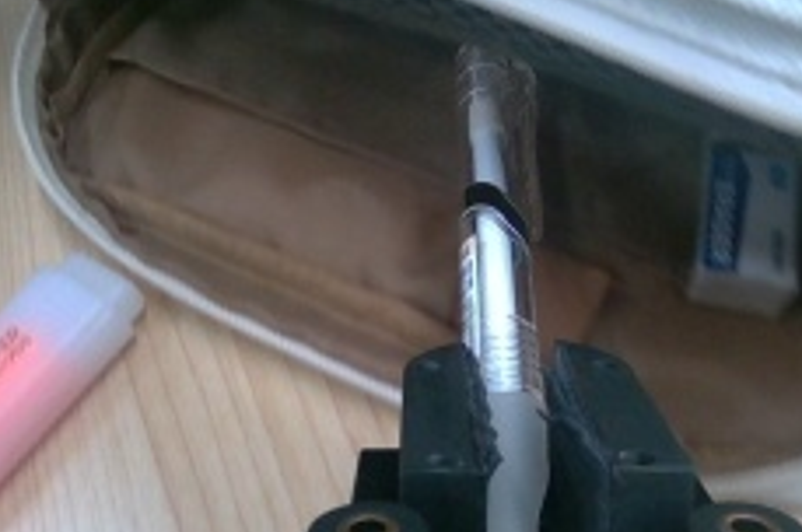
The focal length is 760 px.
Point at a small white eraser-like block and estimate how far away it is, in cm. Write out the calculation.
Position in the image: (751, 229)
Endpoints: (703, 221), (797, 234)
Apparent size = sqrt((797 - 703)^2 + (234 - 221)^2) = 95 px
Physical size ≈ 1.7 cm
Depth = focal length * physical size / apparent size = 760 * 1.7 / 95 = 13.6 cm
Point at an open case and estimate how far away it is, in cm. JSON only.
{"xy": [281, 173], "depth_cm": 18.0}
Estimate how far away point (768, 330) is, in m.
0.14
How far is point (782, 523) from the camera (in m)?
0.07
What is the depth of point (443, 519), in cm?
7.3
